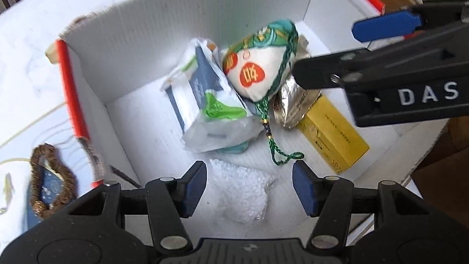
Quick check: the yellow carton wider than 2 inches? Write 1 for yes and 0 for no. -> 0
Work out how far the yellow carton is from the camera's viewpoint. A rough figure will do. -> 9 inches
